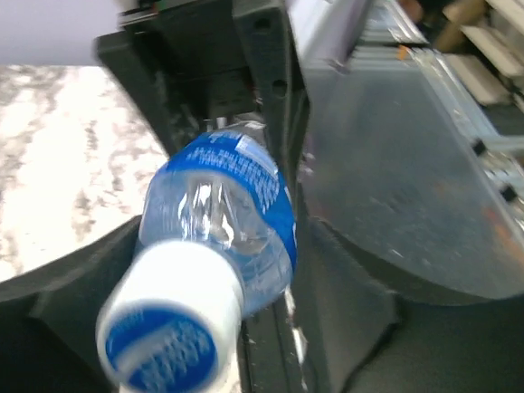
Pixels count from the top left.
**is the bottle at x=149, y=324 farther than 1in from the gripper fingertips, measured straight-line? Write 1 for yes and 0 for no.**
1

**Must the gripper travel right to line up horizontally with the white cap at x=170, y=320, which stays where it is? Write 1 for yes and 0 for no.**
0

